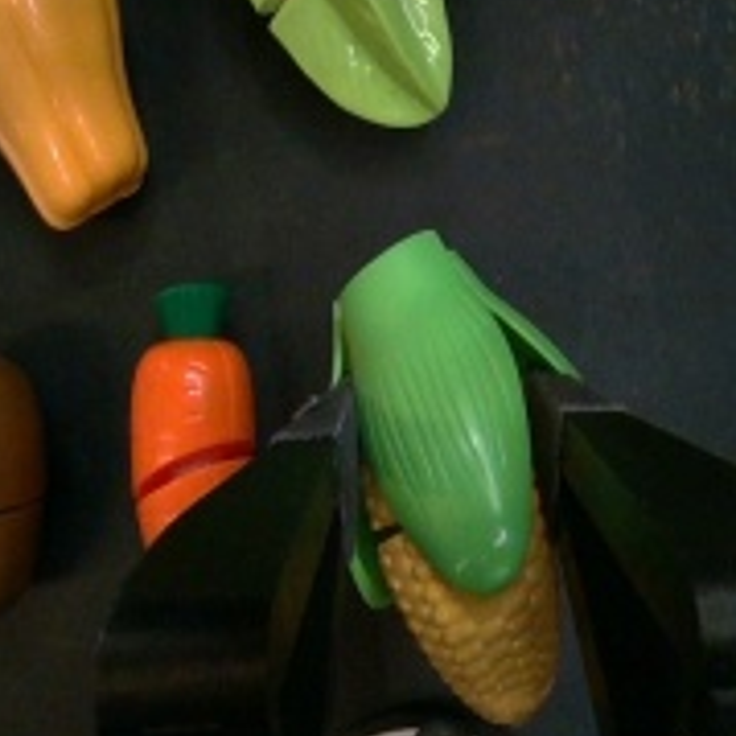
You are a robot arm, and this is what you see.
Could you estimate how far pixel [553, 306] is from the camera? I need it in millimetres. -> About 214 millimetres.
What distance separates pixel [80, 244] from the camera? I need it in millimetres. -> Maybe 225 millimetres.
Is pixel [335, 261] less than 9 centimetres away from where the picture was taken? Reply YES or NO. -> NO
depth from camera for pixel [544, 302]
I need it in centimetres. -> The camera is 21.4 centimetres from pixel [544, 302].
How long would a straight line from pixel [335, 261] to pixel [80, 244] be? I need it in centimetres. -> Estimated: 8.7 centimetres.
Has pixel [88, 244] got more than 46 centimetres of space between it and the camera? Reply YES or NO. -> NO
